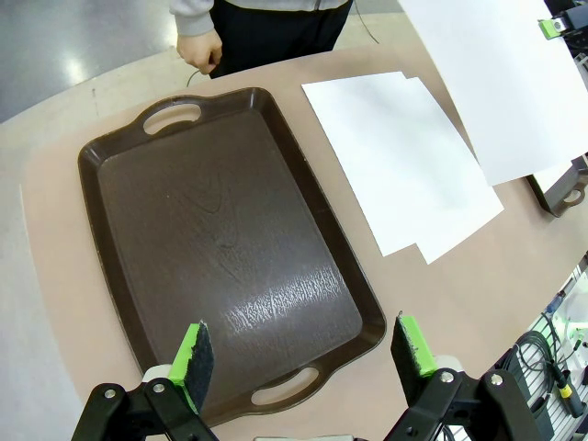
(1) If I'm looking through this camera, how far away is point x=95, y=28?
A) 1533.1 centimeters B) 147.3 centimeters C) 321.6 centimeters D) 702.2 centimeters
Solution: B
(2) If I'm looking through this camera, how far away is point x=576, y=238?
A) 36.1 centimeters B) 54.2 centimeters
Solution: B
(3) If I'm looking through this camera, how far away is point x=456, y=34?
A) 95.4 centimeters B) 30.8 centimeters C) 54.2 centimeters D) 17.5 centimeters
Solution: B
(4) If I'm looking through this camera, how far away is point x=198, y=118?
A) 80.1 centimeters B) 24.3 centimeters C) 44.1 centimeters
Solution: C
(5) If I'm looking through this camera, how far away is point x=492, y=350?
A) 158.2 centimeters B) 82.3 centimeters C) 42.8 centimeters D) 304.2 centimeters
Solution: C
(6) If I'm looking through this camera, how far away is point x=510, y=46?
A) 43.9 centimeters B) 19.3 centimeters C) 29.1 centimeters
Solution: C
